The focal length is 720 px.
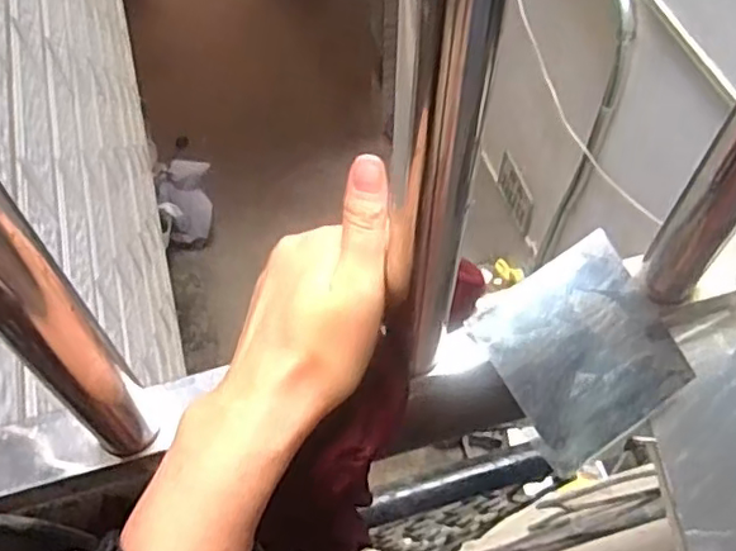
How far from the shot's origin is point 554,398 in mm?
391

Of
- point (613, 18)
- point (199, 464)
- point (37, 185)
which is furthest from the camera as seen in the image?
point (613, 18)

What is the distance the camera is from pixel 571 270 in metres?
0.402

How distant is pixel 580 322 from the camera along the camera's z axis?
393 mm

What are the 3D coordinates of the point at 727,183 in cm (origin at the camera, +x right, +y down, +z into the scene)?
(16.4, -4.2, 33.1)

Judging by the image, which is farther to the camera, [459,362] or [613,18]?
[613,18]

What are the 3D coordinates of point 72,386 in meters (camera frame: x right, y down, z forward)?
(-0.120, 0.045, 0.294)

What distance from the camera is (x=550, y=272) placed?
402 millimetres

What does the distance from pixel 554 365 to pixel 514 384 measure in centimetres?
2.4

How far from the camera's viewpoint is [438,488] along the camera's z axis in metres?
0.633

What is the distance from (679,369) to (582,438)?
0.068 meters

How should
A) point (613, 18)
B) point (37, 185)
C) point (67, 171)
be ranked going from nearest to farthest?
point (37, 185) → point (67, 171) → point (613, 18)

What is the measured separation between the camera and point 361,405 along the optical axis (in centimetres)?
35.1

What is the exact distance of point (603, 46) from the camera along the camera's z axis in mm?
2576

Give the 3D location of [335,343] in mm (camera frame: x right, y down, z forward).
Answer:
(-15, 30, 319)

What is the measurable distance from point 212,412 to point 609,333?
21.7 cm

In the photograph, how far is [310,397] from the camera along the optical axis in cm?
32.0

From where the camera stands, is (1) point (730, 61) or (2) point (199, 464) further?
(1) point (730, 61)

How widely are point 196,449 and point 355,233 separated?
11.7 centimetres

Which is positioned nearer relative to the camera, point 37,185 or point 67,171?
point 37,185

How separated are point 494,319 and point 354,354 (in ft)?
0.335

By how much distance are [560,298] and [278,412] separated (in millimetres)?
173

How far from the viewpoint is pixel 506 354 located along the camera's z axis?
387 millimetres
